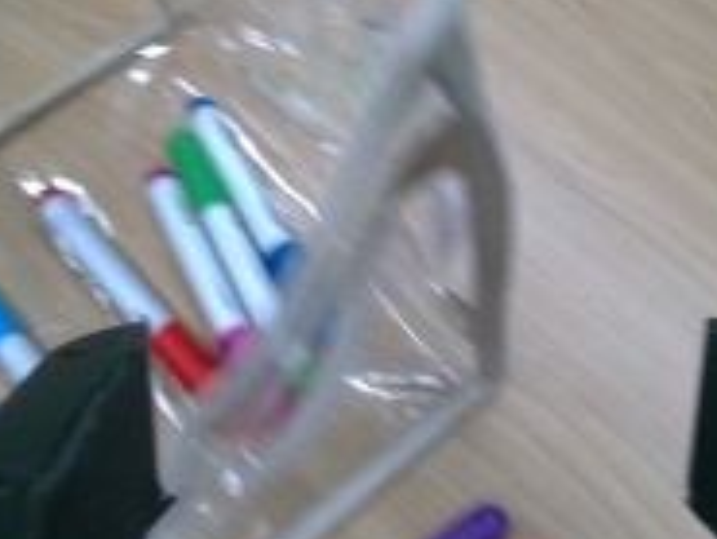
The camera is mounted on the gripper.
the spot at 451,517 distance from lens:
0.319 metres
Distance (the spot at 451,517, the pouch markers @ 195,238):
0.156 metres
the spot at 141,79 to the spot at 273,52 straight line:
0.065 metres
